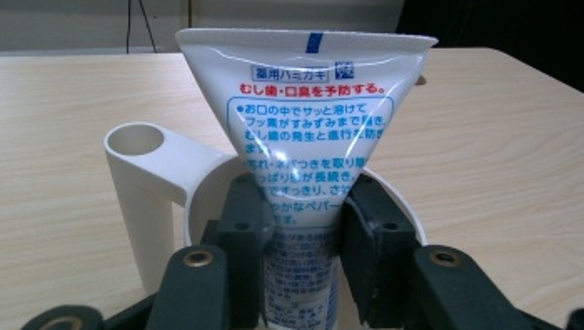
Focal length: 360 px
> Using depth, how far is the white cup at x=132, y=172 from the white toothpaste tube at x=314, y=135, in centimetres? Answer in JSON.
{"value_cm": 7.5}
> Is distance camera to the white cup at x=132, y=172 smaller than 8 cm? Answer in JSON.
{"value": false}
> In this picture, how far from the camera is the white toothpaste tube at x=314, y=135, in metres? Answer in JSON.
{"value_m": 0.081}
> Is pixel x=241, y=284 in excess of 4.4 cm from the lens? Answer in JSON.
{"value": true}
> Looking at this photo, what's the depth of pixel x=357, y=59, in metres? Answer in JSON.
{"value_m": 0.083}
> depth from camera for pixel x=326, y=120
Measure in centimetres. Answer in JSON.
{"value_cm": 8.1}
